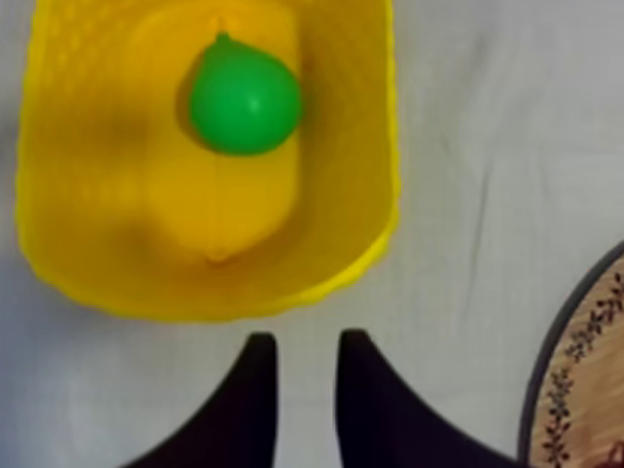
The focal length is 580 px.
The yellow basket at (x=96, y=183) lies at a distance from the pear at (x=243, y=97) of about 4.1 in.
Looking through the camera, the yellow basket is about 13.3 in away.
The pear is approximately 2.7 in in width.
